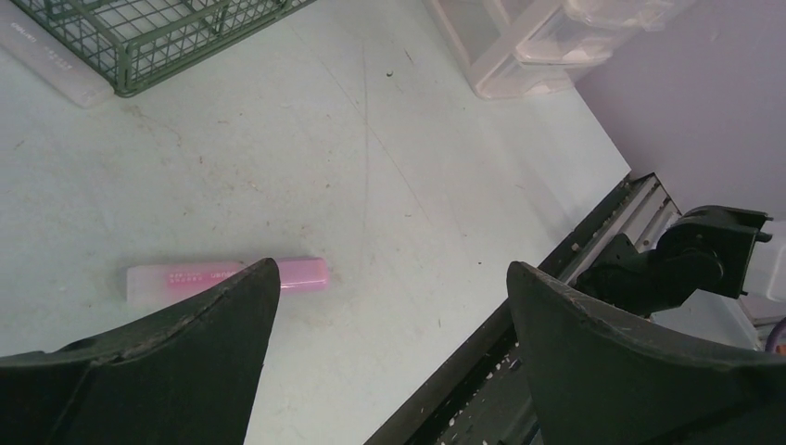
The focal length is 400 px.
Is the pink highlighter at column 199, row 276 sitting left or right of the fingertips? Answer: Looks like left.
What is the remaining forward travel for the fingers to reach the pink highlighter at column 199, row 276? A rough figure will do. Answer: I'd say 0.04 metres.
